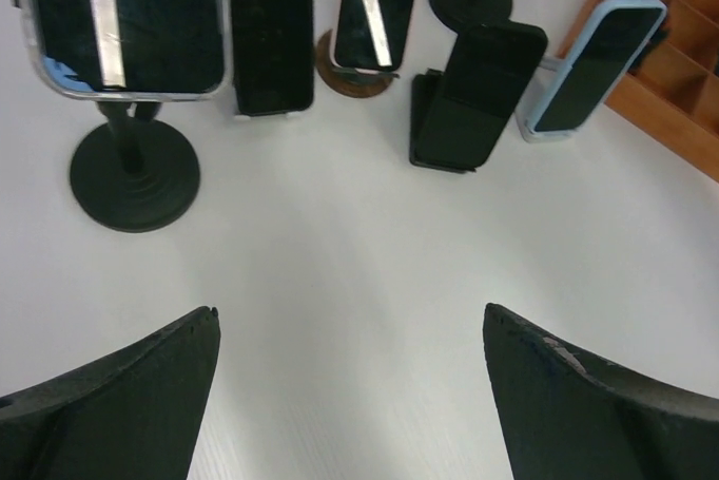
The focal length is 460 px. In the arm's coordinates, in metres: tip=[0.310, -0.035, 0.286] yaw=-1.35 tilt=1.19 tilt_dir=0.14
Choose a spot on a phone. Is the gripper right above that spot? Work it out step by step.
Phone: at (127, 43)
Spot straight below the gripper: (296, 366)
Error right in the image ≈ -0.092 m
Error up in the image ≈ 0.122 m
Image right, in the arm's axes = (cos(yaw), sin(yaw)) = (cos(-1.35), sin(-1.35)) = (0.219, -0.976)
Image up, in the arm's axes = (-sin(yaw), cos(yaw)) = (0.976, 0.219)
Move = error right × image right + error up × image up = -0.092 × (0.219, -0.976) + 0.122 × (0.976, 0.219) = (0.099, 0.117) m
Goal = tip + move = (0.310, -0.035) + (0.099, 0.117) = (0.409, 0.082) m
Length of the move = √(0.099² + 0.117²) = 0.153 m
Lined up (within 0.02 m)? 0.153 ≥ 0.02, so no
